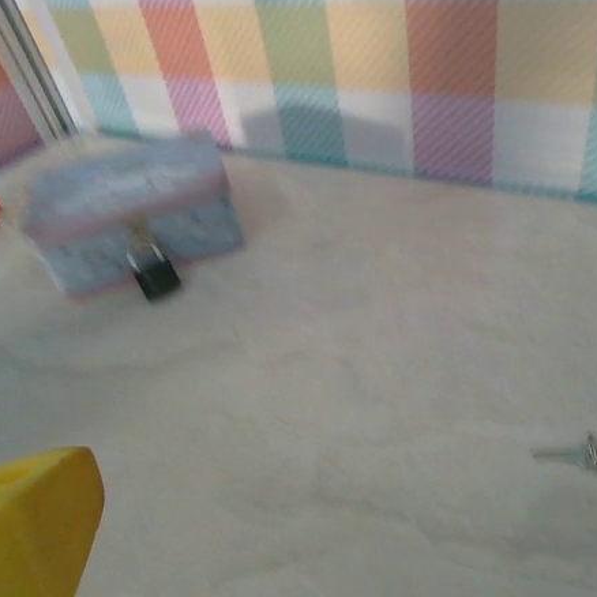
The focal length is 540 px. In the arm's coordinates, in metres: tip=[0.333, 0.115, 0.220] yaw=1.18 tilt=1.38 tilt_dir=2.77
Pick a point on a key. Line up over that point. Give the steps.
Key: at (575, 454)
Spot straight below the gripper: below the picture
Gap right in the picture ≈ 0.100 m
Gap up in the picture ≈ 0.129 m
Picture right, in the arm's axes = (cos(yaw), sin(yaw)) = (cos(1.18), sin(1.18)) = (0.381, 0.925)
Picture up, in the arm's axes = (-sin(yaw), cos(yaw)) = (-0.925, 0.381)
Move = gap right × picture right + gap up × picture up = 0.100 × (0.381, 0.925) + 0.129 × (-0.925, 0.381) = (-0.081, 0.142) m
New position = tip + move = (0.333, 0.115) + (-0.081, 0.142) = (0.252, 0.257) m
Length of the move = √((-0.081)² + 0.142²) = 0.163 m
Lined up before moving (within 0.02 m)? 0.163 ≥ 0.02, so no
